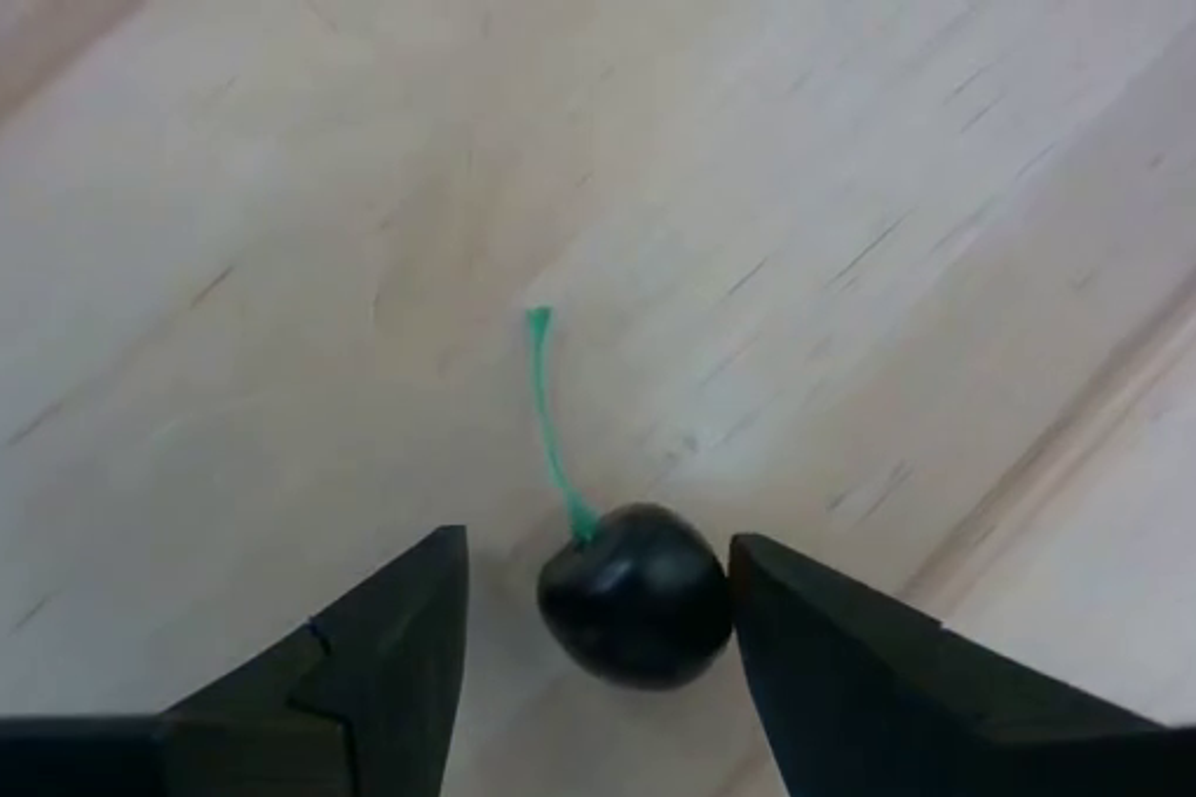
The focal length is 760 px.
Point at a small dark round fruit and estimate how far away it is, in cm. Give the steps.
Location: (632, 589)
Edge pixels: (572, 658), (710, 549)
Apparent span = √((710 - 572)² + (658 - 549)²) = 176 px
Real span ≈ 2.4 cm
Depth = focal length × real span / apparent span = 760 × 2.4 / 176 = 10.4 cm
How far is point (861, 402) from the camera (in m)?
0.118
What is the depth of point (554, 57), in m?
0.112
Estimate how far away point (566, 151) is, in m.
0.112
